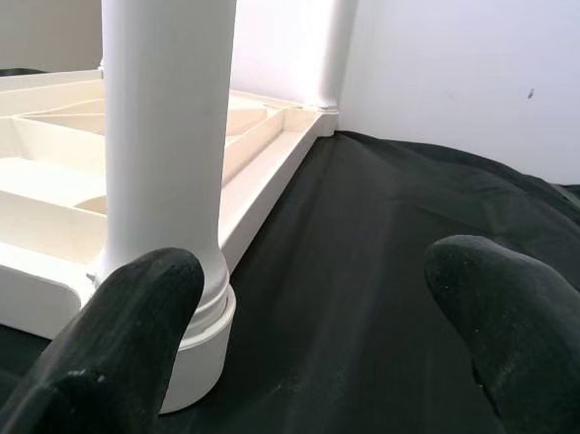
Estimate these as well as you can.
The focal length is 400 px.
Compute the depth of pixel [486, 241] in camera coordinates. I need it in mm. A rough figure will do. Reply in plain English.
Around 90 millimeters.
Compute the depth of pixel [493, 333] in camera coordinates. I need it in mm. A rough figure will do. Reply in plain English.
Around 76 millimeters.
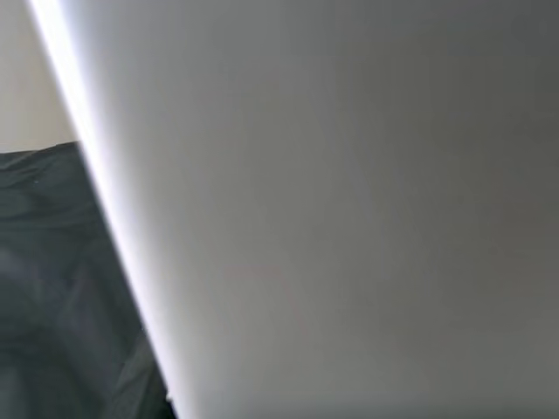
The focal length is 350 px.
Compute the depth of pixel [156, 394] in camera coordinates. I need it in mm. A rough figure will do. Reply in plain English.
Around 83 millimeters.
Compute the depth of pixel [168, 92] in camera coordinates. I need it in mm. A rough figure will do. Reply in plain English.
Around 34 millimeters.
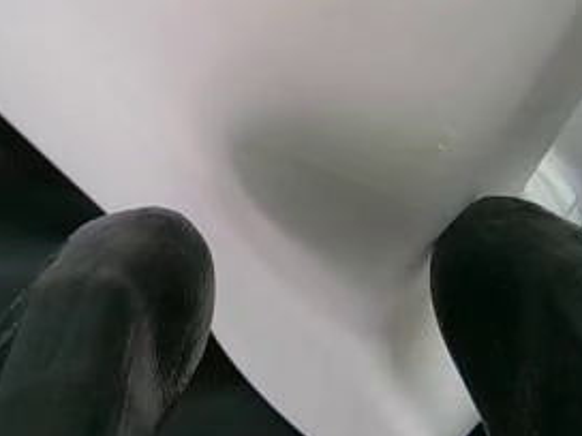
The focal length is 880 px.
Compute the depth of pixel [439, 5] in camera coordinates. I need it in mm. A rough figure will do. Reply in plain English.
Around 87 millimeters.
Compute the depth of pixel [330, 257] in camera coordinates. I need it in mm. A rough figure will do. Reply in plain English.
Around 121 millimeters.
